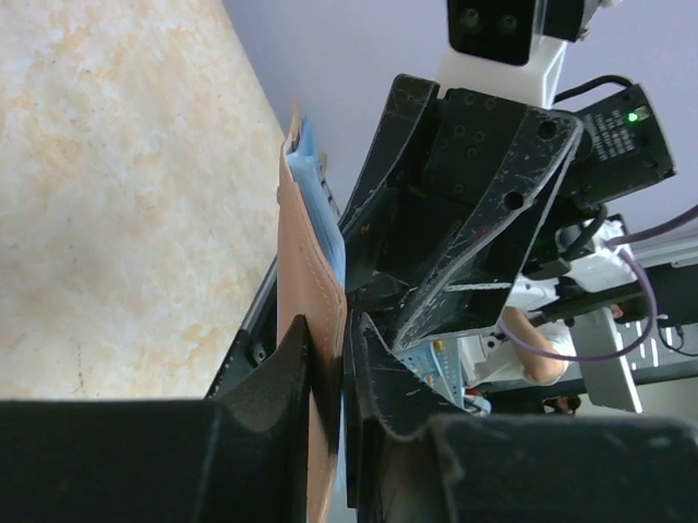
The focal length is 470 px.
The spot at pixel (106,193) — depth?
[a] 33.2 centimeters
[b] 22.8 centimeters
a
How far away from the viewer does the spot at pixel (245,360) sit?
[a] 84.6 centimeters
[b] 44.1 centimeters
b
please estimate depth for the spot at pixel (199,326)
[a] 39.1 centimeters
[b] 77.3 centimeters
a
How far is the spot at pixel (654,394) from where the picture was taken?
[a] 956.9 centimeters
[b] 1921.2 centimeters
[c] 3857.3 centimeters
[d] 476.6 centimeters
d
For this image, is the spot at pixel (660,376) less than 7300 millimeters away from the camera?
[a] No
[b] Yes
b
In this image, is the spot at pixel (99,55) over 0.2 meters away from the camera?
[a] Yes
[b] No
a
